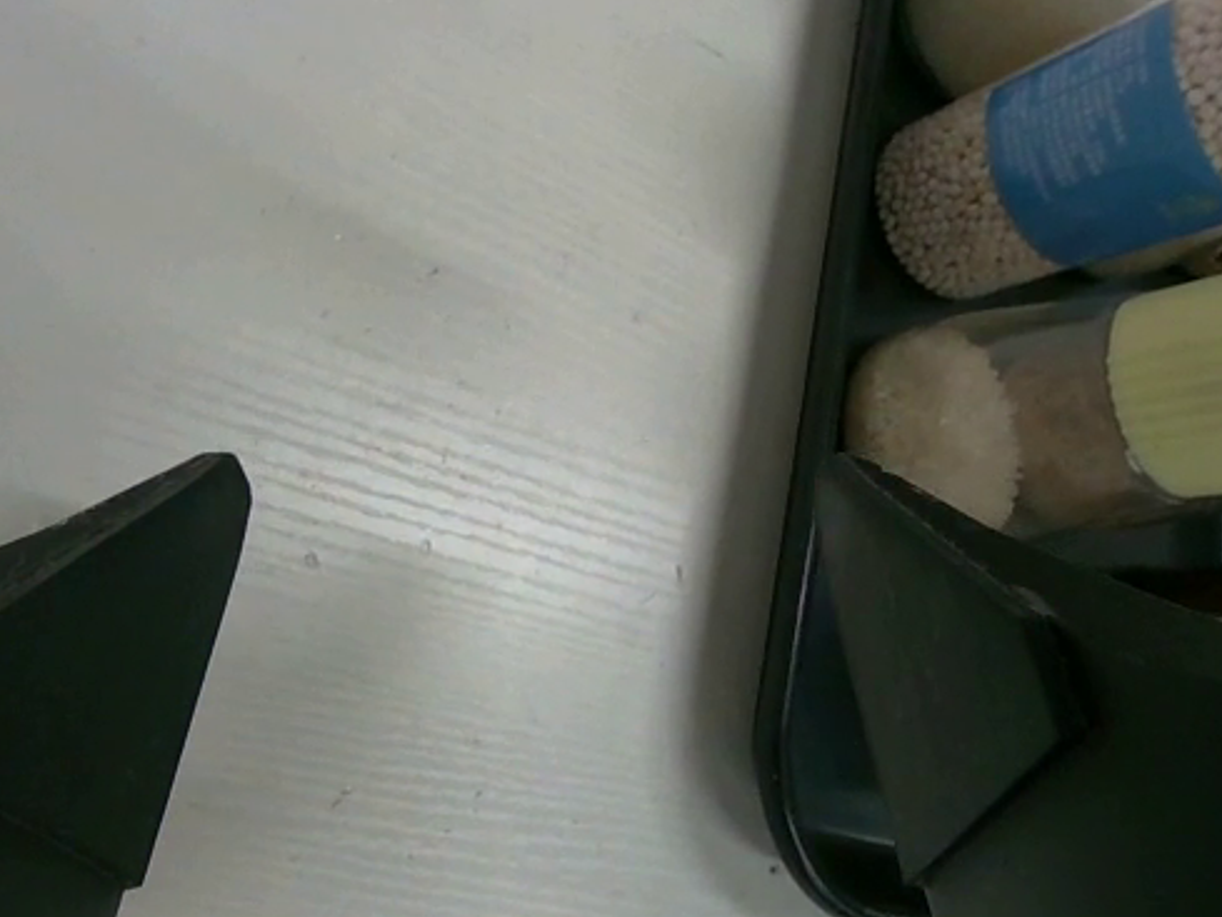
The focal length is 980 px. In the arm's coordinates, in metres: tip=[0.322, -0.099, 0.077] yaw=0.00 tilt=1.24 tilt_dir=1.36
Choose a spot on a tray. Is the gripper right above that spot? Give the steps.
Tray: pixel (828, 815)
Going straight down, the gripper lands at: (374, 525)
Offset right in the image: about 0.123 m
Offset up in the image: about -0.064 m
Image right, in the arm's axes = (cos(yaw), sin(yaw)) = (cos(0.00), sin(0.00)) = (1.000, 0.000)
Image up, in the arm's axes = (-sin(yaw), cos(yaw)) = (0.000, 1.000)
Move = offset right * image right + offset up * image up = 0.123 * (1.000, 0.000) + (-0.064) * (0.000, 1.000) = (0.123, -0.064) m
Goal = tip + move = (0.322, -0.099) + (0.123, -0.064) = (0.445, -0.163) m
Length of the move = sqrt(0.123^2 + (-0.064)^2) = 0.139 m
Lined up (within 0.02 m)? 0.139 >= 0.02, so no
